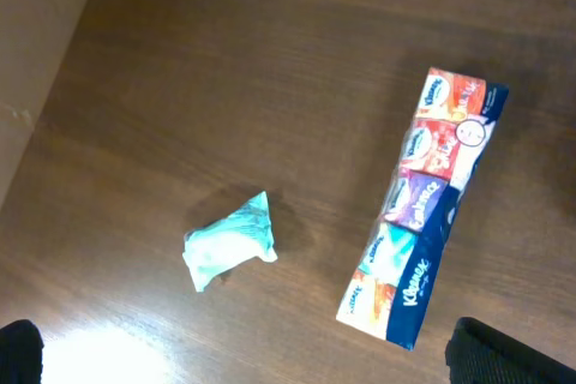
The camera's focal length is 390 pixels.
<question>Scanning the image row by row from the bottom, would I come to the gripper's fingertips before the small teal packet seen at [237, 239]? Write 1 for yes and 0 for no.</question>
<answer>1</answer>
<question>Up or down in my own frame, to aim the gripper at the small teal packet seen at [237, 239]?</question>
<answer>down</answer>
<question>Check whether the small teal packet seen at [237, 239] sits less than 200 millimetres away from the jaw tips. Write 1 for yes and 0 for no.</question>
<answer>0</answer>
